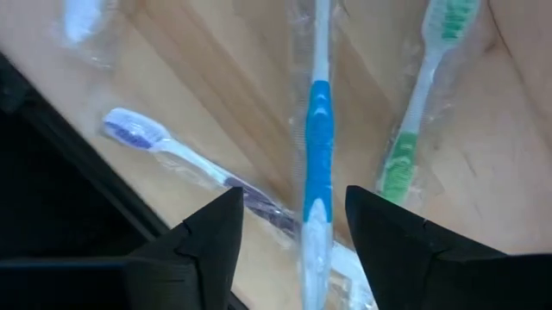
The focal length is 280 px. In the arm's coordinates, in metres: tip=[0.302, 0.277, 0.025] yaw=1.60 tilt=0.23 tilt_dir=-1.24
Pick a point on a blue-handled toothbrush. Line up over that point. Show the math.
Blue-handled toothbrush: at (318, 146)
Spot straight below the gripper: (305, 186)
Error right in the picture ≈ 0.003 m
Error up in the picture ≈ 0.017 m
Picture right, in the arm's axes = (cos(yaw), sin(yaw)) = (cos(1.60), sin(1.60)) = (-0.029, 1.000)
Picture up, in the arm's axes = (-sin(yaw), cos(yaw)) = (-1.000, -0.029)
Move = error right × picture right + error up × picture up = 0.003 × (-0.029, 1.000) + 0.017 × (-1.000, -0.029) = (-0.017, 0.003) m
Target = tip + move = (0.302, 0.277) + (-0.017, 0.003) = (0.285, 0.280) m
Distance to move = √((-0.017)² + 0.003²) = 0.017 m
Already lined up (within 0.02 m)? 0.017 < 0.02, so yes
